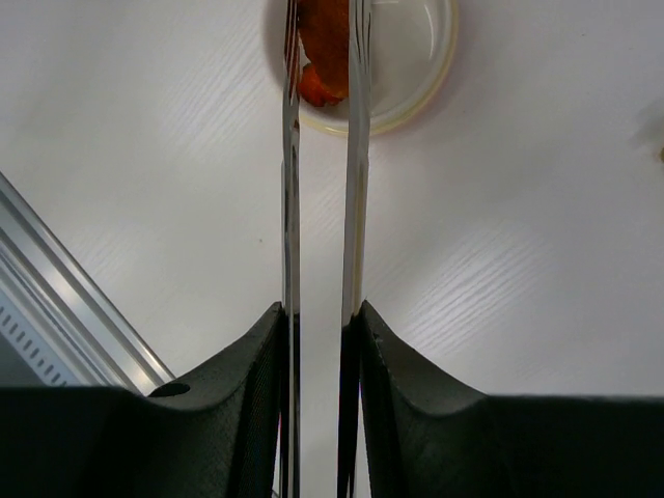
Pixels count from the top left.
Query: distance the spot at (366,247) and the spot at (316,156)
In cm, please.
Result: 7.6 centimetres
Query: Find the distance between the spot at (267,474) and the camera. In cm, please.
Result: 8.4 centimetres
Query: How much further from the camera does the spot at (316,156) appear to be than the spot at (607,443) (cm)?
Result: 26.7 centimetres
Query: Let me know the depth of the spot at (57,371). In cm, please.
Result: 40.8 centimetres
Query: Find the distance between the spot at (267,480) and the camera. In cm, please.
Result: 8.4 centimetres
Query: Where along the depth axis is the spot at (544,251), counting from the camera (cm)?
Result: 27.2 centimetres
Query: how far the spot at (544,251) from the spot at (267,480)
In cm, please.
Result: 24.9 centimetres
